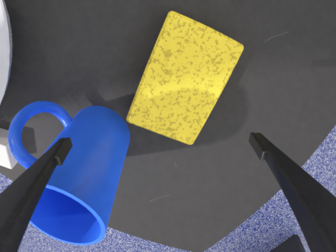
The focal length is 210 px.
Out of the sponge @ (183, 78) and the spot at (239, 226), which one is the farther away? spot at (239, 226)
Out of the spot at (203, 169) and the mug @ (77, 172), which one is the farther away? spot at (203, 169)
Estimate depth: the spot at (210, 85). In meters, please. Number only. 0.162
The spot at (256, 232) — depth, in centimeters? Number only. 153.6
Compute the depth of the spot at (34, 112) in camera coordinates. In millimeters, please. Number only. 136
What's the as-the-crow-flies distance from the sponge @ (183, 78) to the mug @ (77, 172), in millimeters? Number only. 104
